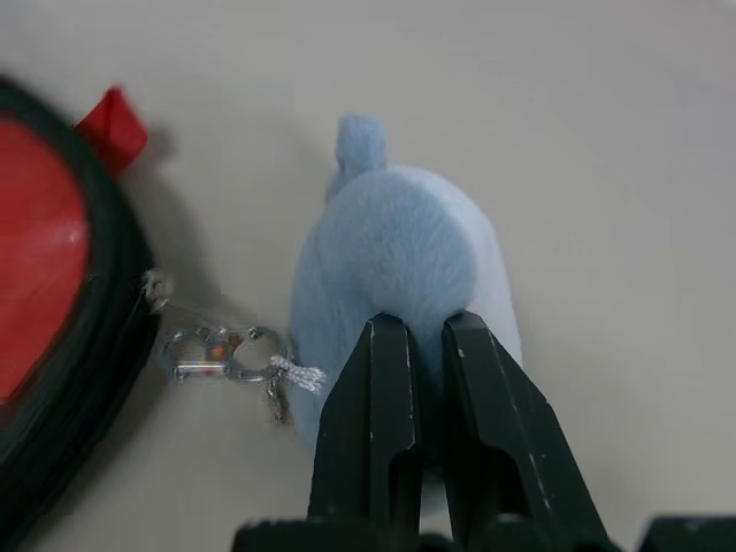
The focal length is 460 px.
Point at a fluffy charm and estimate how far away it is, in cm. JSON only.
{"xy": [399, 246], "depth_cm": 8.8}
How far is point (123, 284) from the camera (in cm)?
13.1
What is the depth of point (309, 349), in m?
0.114
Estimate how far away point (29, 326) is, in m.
0.124
